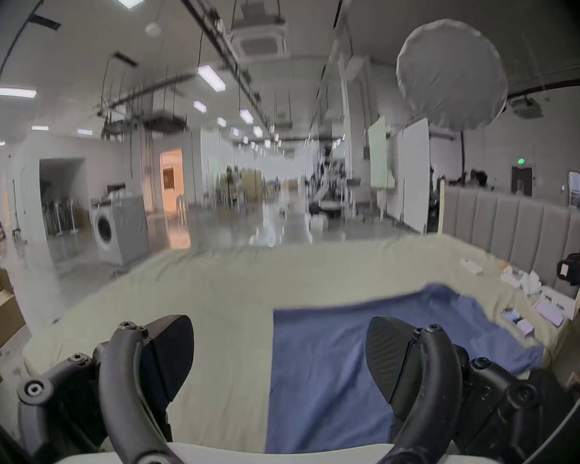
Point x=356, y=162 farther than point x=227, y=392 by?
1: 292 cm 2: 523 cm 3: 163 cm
2

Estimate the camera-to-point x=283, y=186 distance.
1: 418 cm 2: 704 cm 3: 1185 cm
2

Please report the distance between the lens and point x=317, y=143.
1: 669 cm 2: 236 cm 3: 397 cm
1

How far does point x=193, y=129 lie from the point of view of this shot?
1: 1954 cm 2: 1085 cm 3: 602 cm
3

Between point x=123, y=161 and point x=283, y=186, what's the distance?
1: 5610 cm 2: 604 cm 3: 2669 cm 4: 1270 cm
2

